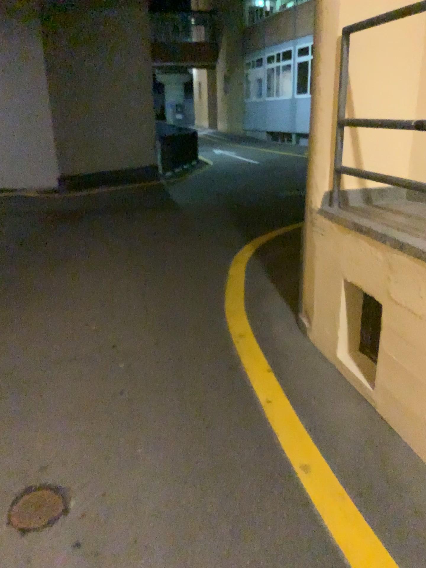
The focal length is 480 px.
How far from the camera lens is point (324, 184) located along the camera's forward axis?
283 centimetres

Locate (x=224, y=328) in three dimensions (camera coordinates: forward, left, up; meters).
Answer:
(3.36, -0.08, -0.36)

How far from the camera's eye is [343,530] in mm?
1730

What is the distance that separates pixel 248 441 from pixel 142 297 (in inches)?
77.5

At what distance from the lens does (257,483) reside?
1.96m

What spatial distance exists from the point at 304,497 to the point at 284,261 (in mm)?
2972

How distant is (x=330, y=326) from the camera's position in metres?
2.93

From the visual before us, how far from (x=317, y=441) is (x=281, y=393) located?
16.7 inches

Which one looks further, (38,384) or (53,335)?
(53,335)

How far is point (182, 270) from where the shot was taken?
4.52m

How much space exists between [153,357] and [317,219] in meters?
1.32

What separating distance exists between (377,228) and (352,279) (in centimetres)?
36

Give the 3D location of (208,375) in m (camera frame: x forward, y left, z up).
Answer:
(2.78, 0.02, -0.56)

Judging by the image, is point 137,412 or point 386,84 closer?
point 137,412

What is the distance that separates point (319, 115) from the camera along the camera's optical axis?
9.01 feet

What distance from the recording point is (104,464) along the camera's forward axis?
2090 mm

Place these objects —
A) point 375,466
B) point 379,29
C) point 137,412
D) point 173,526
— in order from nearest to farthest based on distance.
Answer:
point 173,526 → point 375,466 → point 137,412 → point 379,29

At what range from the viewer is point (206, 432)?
7.50ft

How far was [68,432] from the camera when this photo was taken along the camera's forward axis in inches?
90.5

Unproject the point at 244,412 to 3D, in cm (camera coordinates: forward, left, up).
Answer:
(243, -16, -68)

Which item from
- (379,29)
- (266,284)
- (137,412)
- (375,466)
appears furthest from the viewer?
(266,284)

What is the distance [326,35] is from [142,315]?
221cm
